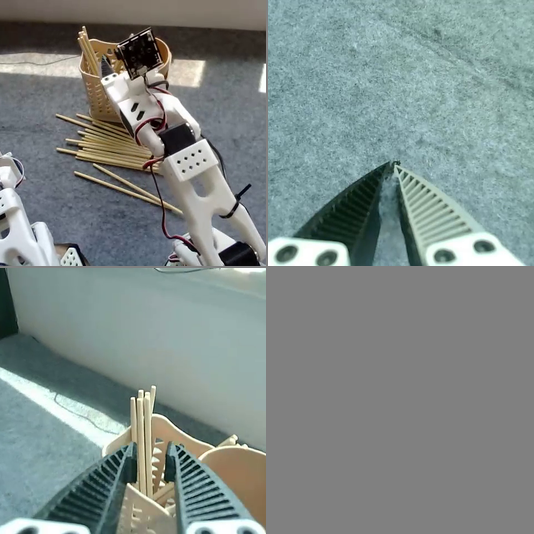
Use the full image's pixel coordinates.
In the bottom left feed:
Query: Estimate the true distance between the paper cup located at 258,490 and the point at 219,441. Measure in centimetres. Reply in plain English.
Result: approx 25.3 centimeters
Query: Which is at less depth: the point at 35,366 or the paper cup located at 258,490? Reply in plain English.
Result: That's the paper cup located at 258,490.
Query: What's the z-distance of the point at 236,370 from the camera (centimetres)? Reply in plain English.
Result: I'd estimate 37.6 centimeters.
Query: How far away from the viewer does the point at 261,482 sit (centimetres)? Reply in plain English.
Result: Depth: 18.0 centimeters.
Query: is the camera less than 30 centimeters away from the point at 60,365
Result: No.
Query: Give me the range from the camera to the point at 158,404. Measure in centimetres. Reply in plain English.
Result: I'd estimate 49.7 centimeters.
